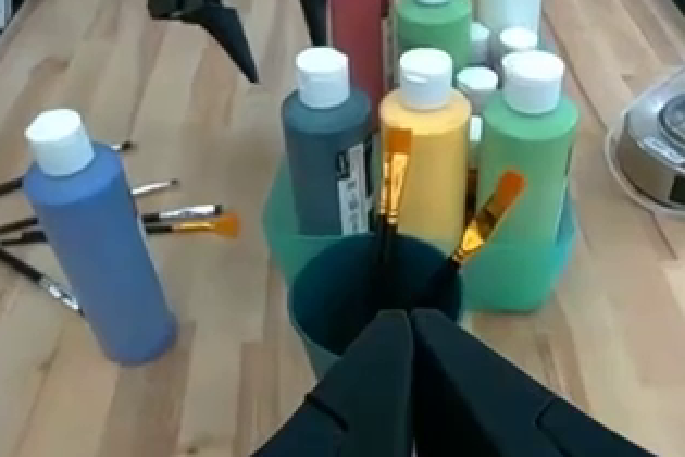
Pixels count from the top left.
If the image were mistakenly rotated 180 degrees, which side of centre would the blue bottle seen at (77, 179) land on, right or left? Right.
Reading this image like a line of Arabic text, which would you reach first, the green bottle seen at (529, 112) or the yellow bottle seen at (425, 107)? The green bottle.
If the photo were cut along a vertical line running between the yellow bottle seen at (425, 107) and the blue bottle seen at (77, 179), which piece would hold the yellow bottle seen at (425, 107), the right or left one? Right.
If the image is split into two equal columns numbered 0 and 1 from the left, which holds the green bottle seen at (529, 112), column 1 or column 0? Column 1.
